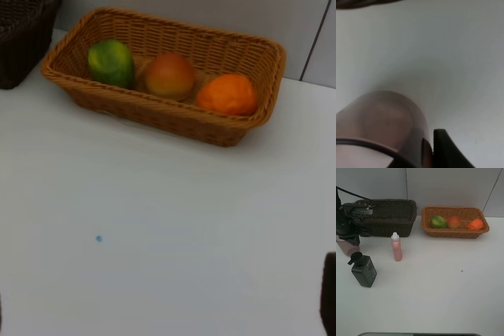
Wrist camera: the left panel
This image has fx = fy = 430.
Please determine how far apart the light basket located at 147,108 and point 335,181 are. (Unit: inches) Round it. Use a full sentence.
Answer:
The estimated distance from point 335,181 to the light basket located at 147,108 is 9in.
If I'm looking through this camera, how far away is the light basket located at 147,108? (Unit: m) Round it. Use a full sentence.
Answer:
The camera is separated from the light basket located at 147,108 by 0.50m.
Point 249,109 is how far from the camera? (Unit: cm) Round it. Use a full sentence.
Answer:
The depth of point 249,109 is 52cm.
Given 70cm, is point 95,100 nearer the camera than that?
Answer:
Yep
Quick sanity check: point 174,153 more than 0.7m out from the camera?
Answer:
Nope
